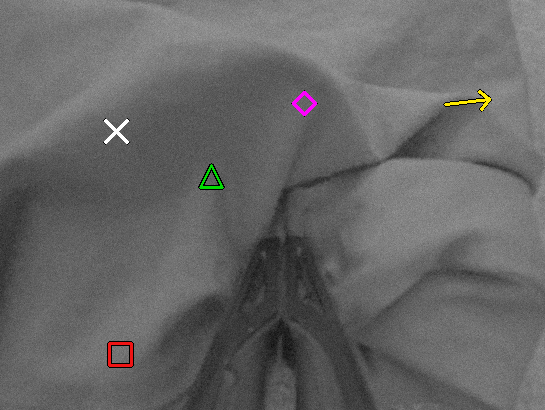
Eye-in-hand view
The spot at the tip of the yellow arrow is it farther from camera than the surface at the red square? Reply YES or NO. YES
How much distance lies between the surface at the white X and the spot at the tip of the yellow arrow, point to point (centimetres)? 8.6
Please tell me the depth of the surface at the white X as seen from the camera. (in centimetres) 7.9
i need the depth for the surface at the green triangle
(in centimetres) 9.0
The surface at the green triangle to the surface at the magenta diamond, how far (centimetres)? 2.5
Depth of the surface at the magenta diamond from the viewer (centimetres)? 8.8
